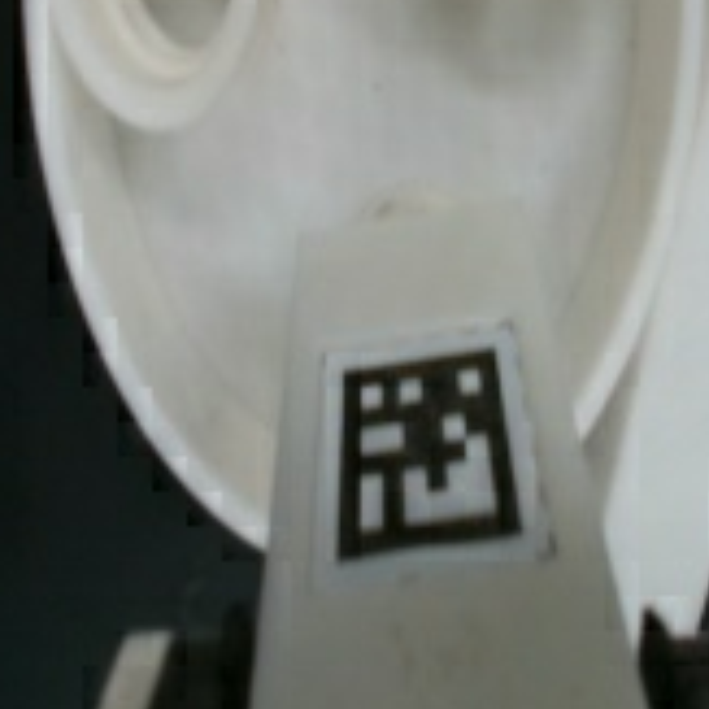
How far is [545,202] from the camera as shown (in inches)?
4.93

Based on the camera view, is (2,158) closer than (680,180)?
No

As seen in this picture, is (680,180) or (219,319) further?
(219,319)

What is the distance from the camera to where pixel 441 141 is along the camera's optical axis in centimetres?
12.5

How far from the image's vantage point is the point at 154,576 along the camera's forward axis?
0.503 ft

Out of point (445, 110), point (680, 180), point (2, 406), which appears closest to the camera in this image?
point (680, 180)

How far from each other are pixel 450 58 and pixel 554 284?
30 mm

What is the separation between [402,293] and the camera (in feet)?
0.317

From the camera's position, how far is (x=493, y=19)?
0.121 metres

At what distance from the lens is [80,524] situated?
5.97 inches

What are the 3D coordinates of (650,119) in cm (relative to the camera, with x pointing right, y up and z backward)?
(4.8, 2.1, -10.8)

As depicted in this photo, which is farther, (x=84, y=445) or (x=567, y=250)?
(x=84, y=445)

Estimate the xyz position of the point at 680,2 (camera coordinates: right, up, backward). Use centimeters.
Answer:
(4.8, 2.9, -9.8)

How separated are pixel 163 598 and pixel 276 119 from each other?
0.217 ft

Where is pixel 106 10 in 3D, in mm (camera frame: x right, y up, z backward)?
(-41, 32, -116)

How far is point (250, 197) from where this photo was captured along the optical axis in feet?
0.428

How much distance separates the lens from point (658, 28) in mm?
105

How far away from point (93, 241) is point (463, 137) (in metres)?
0.065

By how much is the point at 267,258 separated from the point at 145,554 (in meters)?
0.049

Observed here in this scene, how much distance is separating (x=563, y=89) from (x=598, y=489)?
4.1cm

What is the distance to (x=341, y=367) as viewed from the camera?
0.084m

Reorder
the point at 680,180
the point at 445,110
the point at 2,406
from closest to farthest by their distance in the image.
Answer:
the point at 680,180, the point at 445,110, the point at 2,406

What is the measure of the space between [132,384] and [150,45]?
1.30 inches
